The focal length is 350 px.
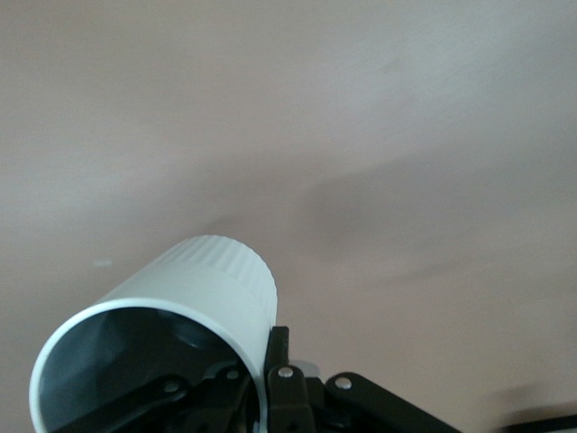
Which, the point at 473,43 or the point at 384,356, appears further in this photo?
the point at 384,356

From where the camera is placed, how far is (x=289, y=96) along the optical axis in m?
0.291

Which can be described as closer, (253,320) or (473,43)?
(253,320)

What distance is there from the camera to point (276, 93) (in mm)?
291

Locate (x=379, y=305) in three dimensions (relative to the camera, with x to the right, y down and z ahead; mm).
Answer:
(85, 84, 335)

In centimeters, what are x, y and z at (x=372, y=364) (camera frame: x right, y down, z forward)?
(8.3, 14.9, 35.3)

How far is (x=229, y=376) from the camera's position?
0.115 m

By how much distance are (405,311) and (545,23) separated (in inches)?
10.35

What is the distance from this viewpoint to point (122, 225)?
0.331 meters

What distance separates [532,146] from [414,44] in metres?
0.130

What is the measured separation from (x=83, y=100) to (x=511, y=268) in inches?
16.21

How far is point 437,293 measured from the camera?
328 mm

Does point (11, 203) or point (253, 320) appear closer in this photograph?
point (253, 320)

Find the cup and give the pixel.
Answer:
[171,315]

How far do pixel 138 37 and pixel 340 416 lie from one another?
0.311 m

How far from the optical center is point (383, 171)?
302mm

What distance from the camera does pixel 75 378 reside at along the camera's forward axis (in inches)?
5.69

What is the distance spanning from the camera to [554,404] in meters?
0.351
